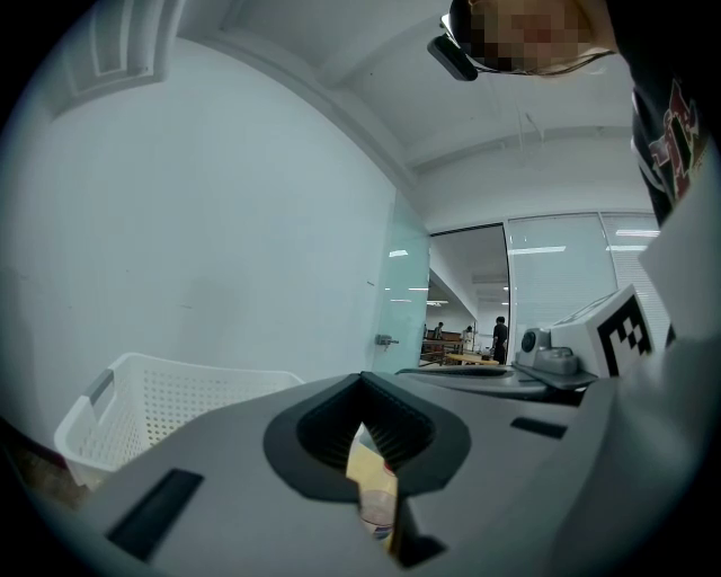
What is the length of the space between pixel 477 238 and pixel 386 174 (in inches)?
58.08

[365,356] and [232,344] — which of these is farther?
[365,356]

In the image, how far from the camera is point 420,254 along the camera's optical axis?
5.949 feet

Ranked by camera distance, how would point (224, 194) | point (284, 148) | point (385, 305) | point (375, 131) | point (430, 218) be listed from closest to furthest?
1. point (224, 194)
2. point (284, 148)
3. point (385, 305)
4. point (375, 131)
5. point (430, 218)

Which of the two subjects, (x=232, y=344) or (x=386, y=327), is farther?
(x=386, y=327)

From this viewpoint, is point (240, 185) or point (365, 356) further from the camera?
point (365, 356)

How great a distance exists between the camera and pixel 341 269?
1077 mm

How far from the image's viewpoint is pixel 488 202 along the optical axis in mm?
1603

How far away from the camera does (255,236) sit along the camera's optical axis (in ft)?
2.266

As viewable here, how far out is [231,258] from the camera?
2.034 ft

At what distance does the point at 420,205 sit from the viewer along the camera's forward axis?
219.8cm

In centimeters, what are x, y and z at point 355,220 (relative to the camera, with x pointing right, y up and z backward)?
(-3.8, 49.2, -116.6)

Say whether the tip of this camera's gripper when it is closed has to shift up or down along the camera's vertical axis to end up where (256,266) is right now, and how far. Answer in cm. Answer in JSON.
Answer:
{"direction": "up", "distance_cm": 15.6}

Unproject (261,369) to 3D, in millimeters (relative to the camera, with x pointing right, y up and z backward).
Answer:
(-471, -383, -701)

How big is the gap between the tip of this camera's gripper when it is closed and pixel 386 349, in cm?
134.6

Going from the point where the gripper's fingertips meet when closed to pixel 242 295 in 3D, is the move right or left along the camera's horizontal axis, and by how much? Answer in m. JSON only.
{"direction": "left", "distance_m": 0.524}

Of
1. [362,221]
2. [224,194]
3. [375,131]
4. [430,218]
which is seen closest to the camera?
[224,194]

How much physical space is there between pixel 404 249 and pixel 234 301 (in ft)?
4.625

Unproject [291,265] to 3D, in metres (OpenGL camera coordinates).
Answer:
(-0.356, 0.121, -0.830)

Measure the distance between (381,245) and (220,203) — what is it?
1.135 m

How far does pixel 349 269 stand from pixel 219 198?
0.827 meters

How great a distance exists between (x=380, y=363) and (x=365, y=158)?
1.731 meters

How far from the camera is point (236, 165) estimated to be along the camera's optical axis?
1.925 feet

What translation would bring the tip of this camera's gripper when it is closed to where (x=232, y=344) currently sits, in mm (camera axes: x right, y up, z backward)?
(-562, -186, -505)

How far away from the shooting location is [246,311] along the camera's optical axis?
26.26 inches

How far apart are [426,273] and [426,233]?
1.603 feet

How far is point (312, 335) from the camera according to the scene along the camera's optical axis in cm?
91.8
